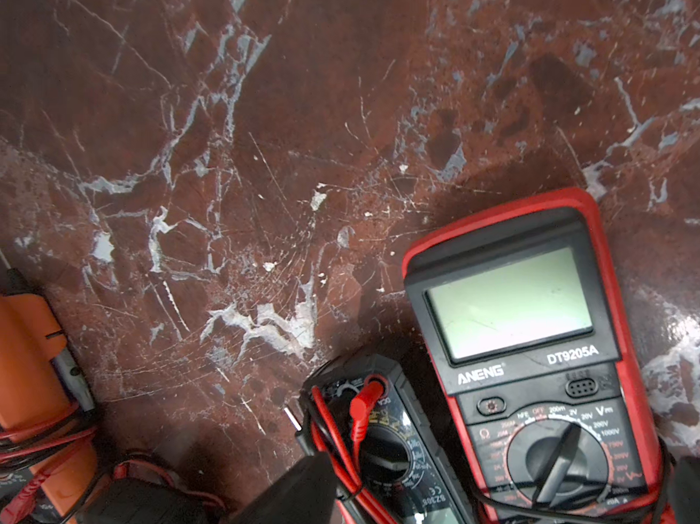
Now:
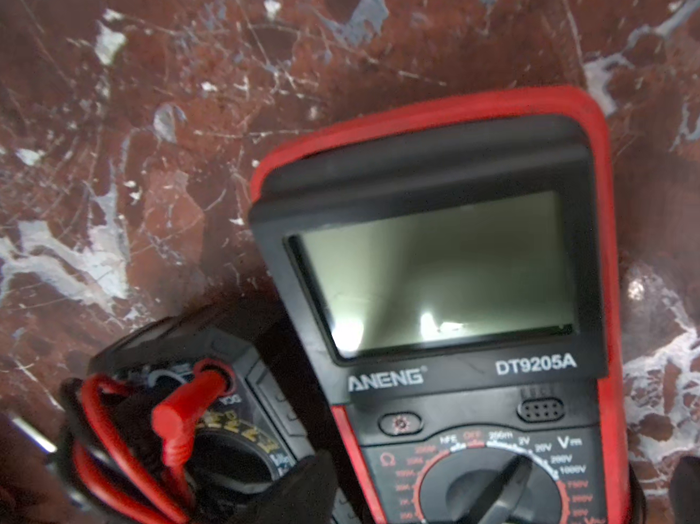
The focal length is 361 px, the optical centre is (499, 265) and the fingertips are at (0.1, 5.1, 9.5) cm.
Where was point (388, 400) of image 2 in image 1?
[483, 389]
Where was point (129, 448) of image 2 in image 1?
[336, 428]
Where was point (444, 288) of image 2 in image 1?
[512, 311]
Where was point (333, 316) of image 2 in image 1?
[448, 336]
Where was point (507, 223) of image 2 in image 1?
[544, 269]
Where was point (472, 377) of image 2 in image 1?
[533, 367]
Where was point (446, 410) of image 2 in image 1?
[520, 393]
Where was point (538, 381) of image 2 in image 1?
[576, 367]
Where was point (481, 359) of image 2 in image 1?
[537, 354]
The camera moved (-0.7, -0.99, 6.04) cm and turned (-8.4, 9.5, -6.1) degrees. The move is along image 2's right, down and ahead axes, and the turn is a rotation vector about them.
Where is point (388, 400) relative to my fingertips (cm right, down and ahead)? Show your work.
Same point in image 1: (483, 389)
Lens distortion: small
Corrected for the turn = (483, 389) rotated by (8.4, -9.5, 6.1) degrees = (414, 329)
Parallax in y = 329 - 400 = -71 px
Pixels from centre = 329 - 265 = 64 px
Depth = (focal length * move down - pixels from centre * move ahead) / parallax = (361 * (-0.99) - 64 * 6.04) / (-71) = (-357.39 - 386.56) / (-71) = -743.95 / (-71) = 10.5 cm
Right of the camera ≈ -3.2 cm
Down from the camera ≈ 3.7 cm
From the fingertips = (right, down, depth) - fingertips = (-3.2, 3.7, 10.5) - (0.1, 5.1, 9.5) = (-3.3, -1.4, 1.0) cm
Between the fingers? maybe
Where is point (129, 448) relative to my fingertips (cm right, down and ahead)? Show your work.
Same point in image 1: (336, 428)
Lens distortion: small
Corrected for the turn = (336, 428) rotated by (8.4, -9.5, 6.1) degrees = (254, 358)
Parallax in x = 254 - 129 = 125 px
Pixels from centre = 254 - 499 = -245 px
Depth = (focal length * move right - pixels from centre * move ahead) / parallax = (361 * (-0.7) - (-245) * 6.04) / 125 = (-252.7 - (-1479.8)) / 125 = 1227.1 / 125 = 9.8 cm
Right of the camera ≈ -10.1 cm
Down from the camera ≈ 4.7 cm
From the fingertips = (right, down, depth) - fingertips = (-10.1, 4.7, 9.8) - (0.1, 5.1, 9.5) = (-10.2, -0.4, 0.3) cm
Between the fingers? no
